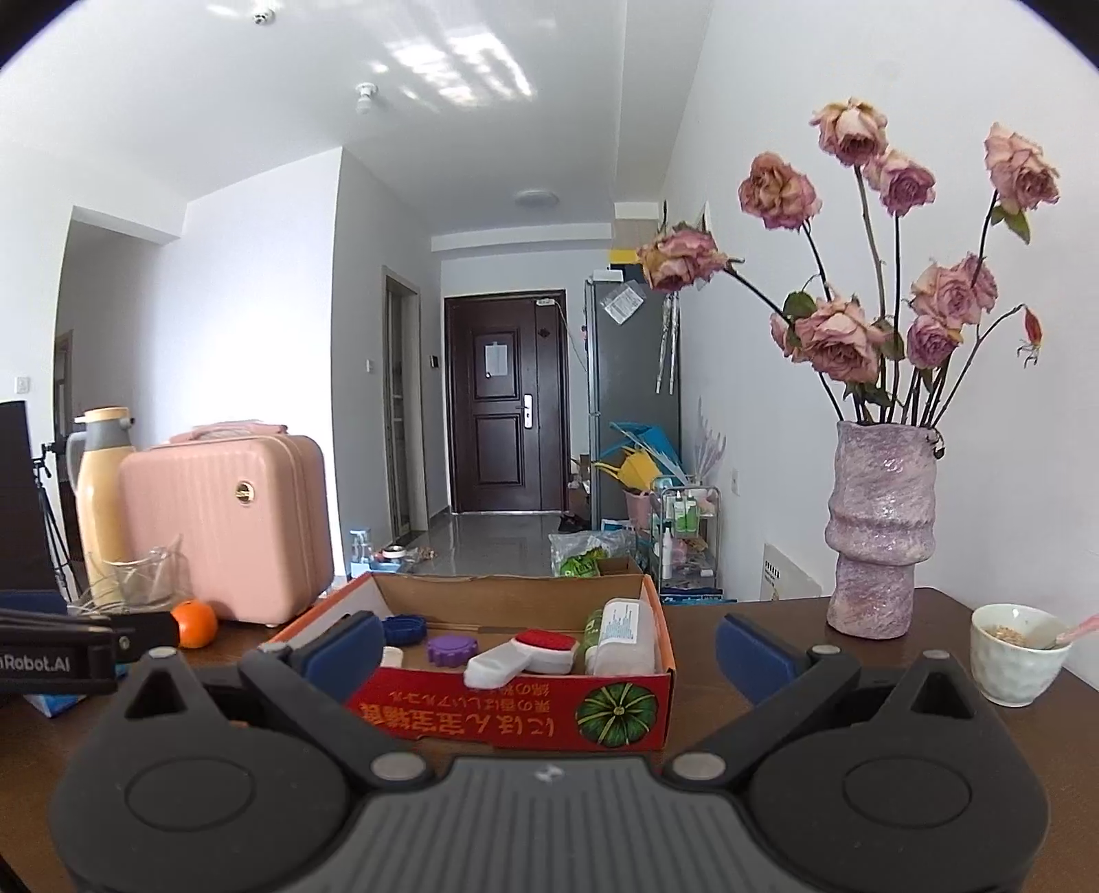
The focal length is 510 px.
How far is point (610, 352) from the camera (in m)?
2.992
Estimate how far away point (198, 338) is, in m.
2.632
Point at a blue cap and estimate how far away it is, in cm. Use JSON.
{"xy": [406, 629], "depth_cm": 53.4}
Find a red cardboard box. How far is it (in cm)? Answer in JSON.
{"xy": [480, 707], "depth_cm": 34.9}
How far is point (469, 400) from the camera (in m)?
4.816
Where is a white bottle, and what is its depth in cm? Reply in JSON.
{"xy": [621, 635], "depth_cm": 36.1}
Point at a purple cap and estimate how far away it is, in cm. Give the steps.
Pixel: (450, 650)
Edge pixels: (426, 651), (477, 651)
Size in the image = 477 - 426 = 51 px
Actual size ≈ 5.1 cm
Distance from the camera = focal length * actual size / size in the image = 510 * 5.1 / 51 = 51.0 cm
